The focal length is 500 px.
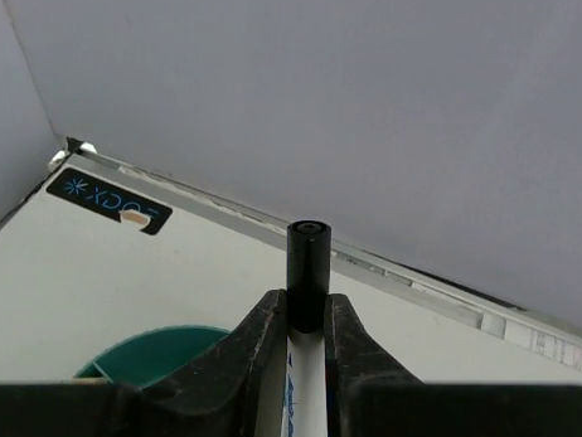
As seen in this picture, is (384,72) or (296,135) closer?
(384,72)

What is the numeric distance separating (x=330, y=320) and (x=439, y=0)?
0.777ft

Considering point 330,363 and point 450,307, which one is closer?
point 330,363

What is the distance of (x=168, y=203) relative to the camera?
47.0 centimetres

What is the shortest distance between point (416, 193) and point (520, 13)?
0.548ft

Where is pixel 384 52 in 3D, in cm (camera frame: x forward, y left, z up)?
(32.4, -6.1, 10.8)

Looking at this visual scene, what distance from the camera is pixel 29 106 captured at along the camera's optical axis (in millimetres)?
473

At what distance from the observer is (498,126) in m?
0.336

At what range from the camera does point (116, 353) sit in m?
0.280

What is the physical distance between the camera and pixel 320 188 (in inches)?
17.48

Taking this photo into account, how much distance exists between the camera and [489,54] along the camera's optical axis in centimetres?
29.9

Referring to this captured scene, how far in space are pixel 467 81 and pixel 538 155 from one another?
3.06 inches

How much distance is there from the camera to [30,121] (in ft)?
1.578

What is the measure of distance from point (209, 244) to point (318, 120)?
0.484 feet

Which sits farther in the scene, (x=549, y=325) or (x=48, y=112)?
(x=48, y=112)

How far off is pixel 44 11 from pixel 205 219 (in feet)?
0.670

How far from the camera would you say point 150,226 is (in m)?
0.450

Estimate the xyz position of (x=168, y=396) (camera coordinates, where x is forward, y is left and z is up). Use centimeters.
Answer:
(7.3, 1.8, -2.6)

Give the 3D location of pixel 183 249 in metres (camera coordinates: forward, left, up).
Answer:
(0.439, 0.093, -0.028)

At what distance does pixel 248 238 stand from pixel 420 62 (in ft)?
0.709

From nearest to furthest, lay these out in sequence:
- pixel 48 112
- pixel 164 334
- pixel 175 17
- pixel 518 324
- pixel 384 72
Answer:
pixel 164 334
pixel 384 72
pixel 175 17
pixel 518 324
pixel 48 112

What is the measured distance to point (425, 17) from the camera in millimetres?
296

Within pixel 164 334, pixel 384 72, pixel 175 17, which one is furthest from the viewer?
pixel 175 17
